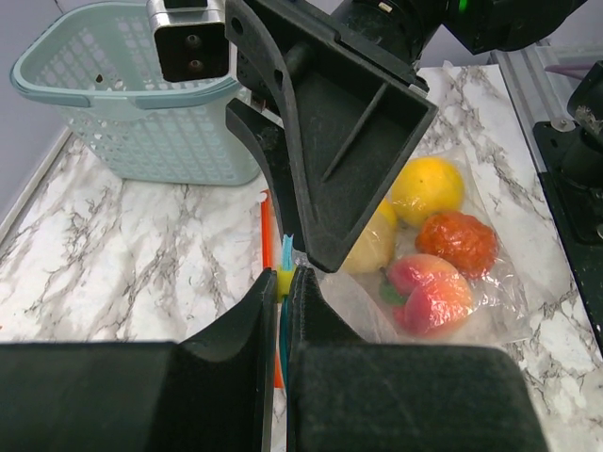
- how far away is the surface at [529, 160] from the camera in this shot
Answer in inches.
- 19.3 inches.
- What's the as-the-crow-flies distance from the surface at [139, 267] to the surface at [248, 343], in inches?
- 16.9 inches.
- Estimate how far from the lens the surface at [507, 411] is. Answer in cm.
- 2.9 centimetres.
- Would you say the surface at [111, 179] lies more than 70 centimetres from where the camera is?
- No.
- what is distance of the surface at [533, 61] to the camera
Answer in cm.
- 60.2 centimetres.
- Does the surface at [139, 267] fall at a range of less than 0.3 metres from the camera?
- No.
